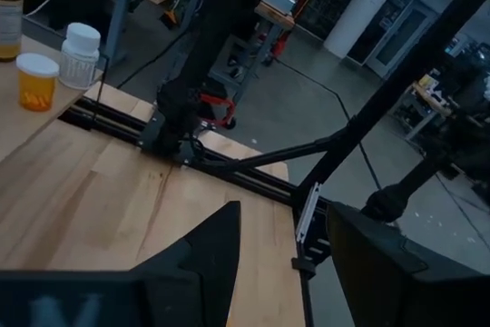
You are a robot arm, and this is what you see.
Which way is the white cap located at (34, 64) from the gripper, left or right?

Left

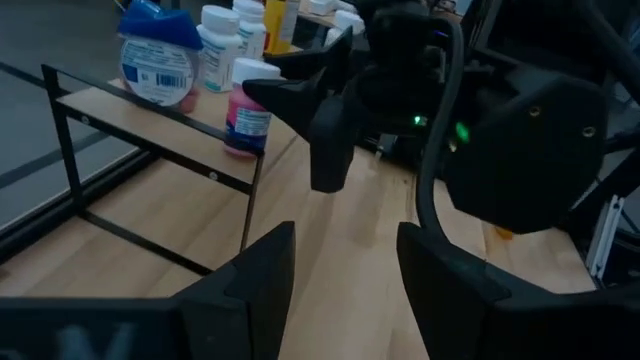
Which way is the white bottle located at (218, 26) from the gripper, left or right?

Left

